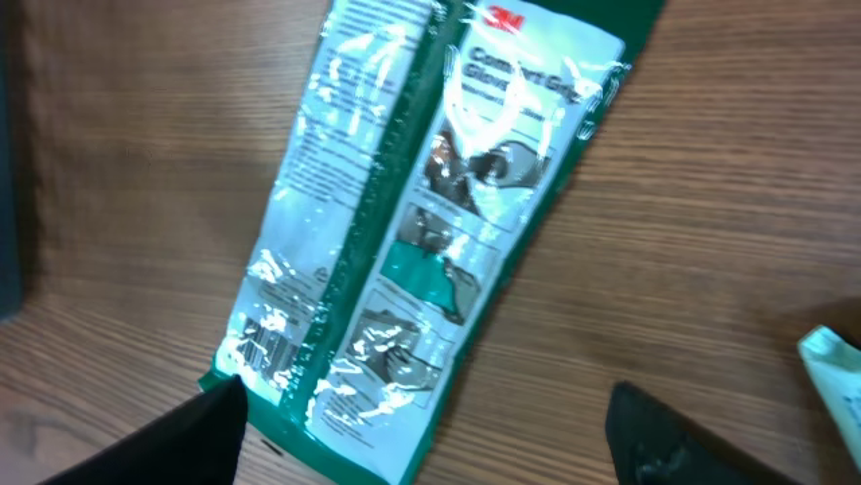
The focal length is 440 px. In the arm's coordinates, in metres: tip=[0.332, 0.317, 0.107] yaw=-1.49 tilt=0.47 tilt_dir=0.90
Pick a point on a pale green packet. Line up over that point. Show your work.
Pale green packet: pixel (462, 89)
Where the gripper would land: (513, 290)
Offset right in the image ≈ -0.023 m
Offset up in the image ≈ 0.090 m
Image right, in the arm's axes = (cos(yaw), sin(yaw)) = (cos(-1.49), sin(-1.49)) = (0.081, -0.997)
Image up, in the arm's axes = (-sin(yaw), cos(yaw)) = (0.997, 0.081)
Move = offset right × image right + offset up × image up = -0.023 × (0.081, -0.997) + 0.090 × (0.997, 0.081) = (0.088, 0.030) m
Target = tip + move = (0.332, 0.317) + (0.088, 0.030) = (0.420, 0.347) m
Length of the move = √(0.088² + 0.030²) = 0.093 m
Lined up before the move (within 0.02 m)? 0.093 ≥ 0.02, so no
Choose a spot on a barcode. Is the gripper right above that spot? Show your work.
Barcode: pixel (267, 350)
Where the gripper would land: (513, 290)
Offset right in the image ≈ -0.136 m
Offset up in the image ≈ -0.044 m
Image right, in the arm's axes = (cos(yaw), sin(yaw)) = (cos(-1.49), sin(-1.49)) = (0.081, -0.997)
Image up, in the arm's axes = (-sin(yaw), cos(yaw)) = (0.997, 0.081)
Move = offset right × image right + offset up × image up = -0.136 × (0.081, -0.997) + (-0.044) × (0.997, 0.081) = (-0.055, 0.132) m
Target = tip + move = (0.332, 0.317) + (-0.055, 0.132) = (0.277, 0.449) m
Length of the move = √((-0.055)² + 0.132²) = 0.143 m
Lined up (within 0.02 m)? 0.143 ≥ 0.02, so no
